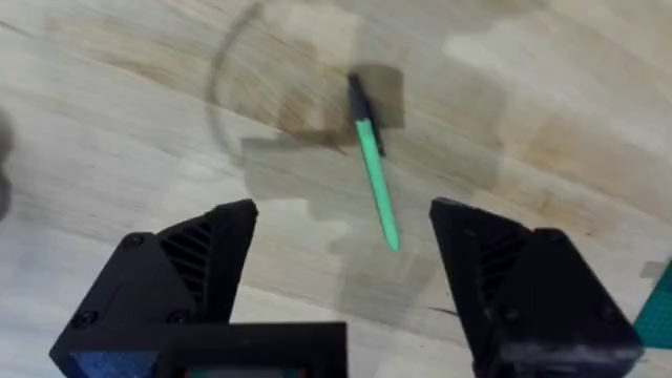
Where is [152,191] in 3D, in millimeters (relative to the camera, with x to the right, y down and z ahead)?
(-139, 6, 285)

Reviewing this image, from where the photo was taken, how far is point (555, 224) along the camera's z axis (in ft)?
1.051

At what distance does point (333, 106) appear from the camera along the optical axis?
27.1cm

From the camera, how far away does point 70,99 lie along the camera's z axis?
0.842ft

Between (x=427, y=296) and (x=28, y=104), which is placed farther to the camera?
(x=427, y=296)

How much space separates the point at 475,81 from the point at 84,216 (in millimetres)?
304

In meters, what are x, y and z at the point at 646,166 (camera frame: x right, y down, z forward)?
(0.244, -0.014, 0.305)

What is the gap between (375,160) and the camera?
0.276 metres

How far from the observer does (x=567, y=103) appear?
28.1 centimetres

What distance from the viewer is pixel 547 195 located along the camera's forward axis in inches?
12.18

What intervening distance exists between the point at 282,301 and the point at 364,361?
10.5cm

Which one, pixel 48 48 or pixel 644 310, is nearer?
pixel 48 48

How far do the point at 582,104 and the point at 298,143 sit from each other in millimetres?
210

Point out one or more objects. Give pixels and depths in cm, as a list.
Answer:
- slim bright-green pen (376,185): 28.5 cm

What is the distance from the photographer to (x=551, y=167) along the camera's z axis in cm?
30.0

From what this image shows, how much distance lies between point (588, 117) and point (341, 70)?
0.617 feet

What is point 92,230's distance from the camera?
0.964 ft
